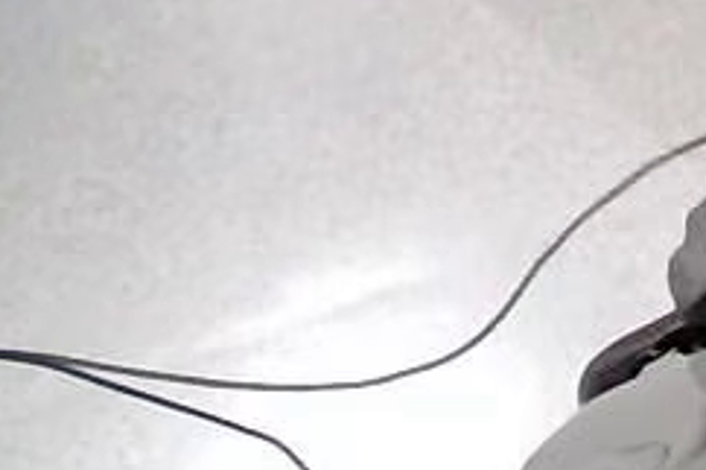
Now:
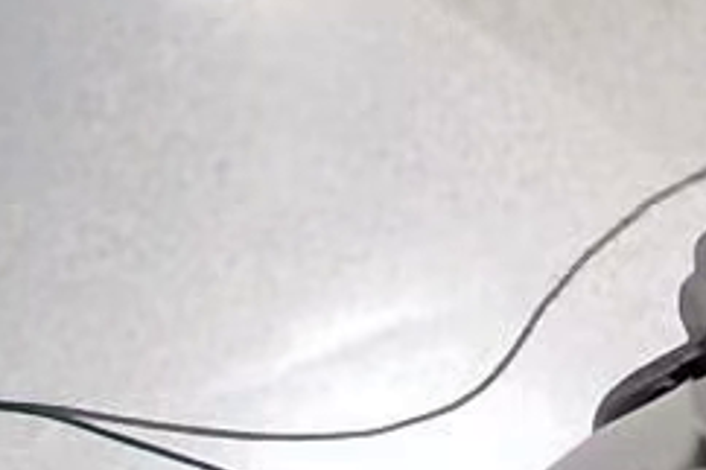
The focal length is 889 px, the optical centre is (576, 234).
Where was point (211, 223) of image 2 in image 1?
[208, 181]
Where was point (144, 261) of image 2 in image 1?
[140, 216]
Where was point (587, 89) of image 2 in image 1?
[583, 62]
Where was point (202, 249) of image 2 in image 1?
[199, 207]
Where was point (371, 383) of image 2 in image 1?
[364, 343]
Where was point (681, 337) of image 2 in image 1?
[667, 306]
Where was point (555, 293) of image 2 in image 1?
[546, 261]
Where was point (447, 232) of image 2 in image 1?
[441, 198]
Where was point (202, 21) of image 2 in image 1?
out of view
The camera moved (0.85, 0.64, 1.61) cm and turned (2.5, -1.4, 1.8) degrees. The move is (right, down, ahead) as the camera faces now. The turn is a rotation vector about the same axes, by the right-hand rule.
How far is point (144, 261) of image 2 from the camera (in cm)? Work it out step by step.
Match in image 1: (140, 216)
Lens distortion: small
With the camera's turn undone = (140, 216) rotated by (-2.5, 1.4, -1.8) degrees = (167, 268)
Shift in x = 167 - 144 = 23 px
Pixels from centre = 167 - 576 = -409 px
Depth = (focal length × move right - pixels from centre × move ahead) / shift = (889 × 0.85 - (-409) × 1.61) / 23 = (755.65 - (-658.49)) / 23 = 1414.14 / 23 = 61.5 cm
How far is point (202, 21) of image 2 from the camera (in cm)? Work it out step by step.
Match in image 1: out of view, so can't triangulate
Estimated depth ≈ 65.1 cm
